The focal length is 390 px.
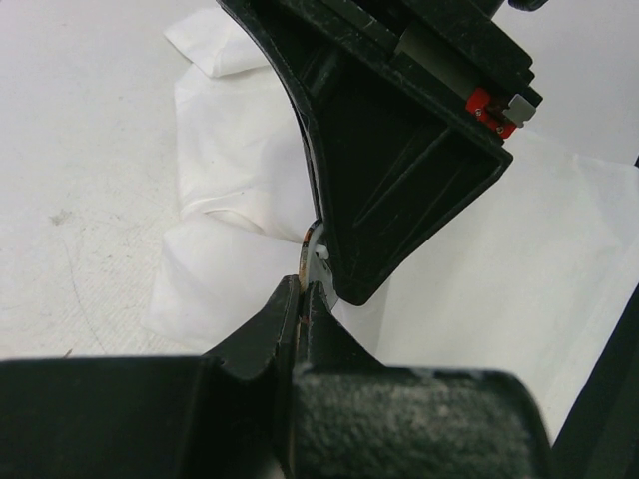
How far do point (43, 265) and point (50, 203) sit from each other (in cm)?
6.3

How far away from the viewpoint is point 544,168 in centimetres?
37.8

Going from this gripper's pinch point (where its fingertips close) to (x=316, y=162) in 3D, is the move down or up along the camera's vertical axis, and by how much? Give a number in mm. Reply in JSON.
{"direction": "up", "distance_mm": 43}

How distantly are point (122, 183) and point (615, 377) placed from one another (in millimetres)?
471

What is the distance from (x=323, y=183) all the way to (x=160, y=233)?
27.6 centimetres

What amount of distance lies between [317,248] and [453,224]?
0.795 feet

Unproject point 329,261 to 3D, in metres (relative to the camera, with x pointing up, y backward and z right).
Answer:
(-0.007, -0.156, 0.005)

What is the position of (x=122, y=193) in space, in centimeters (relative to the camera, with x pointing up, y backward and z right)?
(4.9, -37.7, -18.8)

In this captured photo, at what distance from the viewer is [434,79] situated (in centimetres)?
10.9

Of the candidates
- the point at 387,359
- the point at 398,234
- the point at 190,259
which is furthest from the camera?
the point at 190,259

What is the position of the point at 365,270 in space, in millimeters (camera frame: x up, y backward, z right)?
(-11, -155, 19)

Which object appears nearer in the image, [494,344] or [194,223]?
[494,344]

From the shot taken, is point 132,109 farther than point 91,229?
Yes

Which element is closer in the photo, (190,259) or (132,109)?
(190,259)

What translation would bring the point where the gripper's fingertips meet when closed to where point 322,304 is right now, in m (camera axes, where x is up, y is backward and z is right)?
(0.000, 0.036, 0.007)

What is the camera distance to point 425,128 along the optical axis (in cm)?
12.1

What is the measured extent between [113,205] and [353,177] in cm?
31.7

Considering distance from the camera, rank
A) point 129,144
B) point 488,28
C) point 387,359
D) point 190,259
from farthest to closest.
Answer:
point 129,144
point 190,259
point 387,359
point 488,28

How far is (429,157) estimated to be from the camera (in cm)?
12.6

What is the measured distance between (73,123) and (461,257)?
40.9cm

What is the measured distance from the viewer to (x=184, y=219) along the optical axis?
14.46 inches

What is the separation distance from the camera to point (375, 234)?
0.15m

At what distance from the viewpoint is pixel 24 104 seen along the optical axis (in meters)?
0.41

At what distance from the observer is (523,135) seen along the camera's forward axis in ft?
1.28

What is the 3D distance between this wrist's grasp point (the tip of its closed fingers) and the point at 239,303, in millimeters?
203

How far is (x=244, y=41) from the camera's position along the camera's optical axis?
16.88 inches

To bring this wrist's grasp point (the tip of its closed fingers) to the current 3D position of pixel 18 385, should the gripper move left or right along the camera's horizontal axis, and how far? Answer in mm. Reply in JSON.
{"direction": "left", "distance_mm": 20}
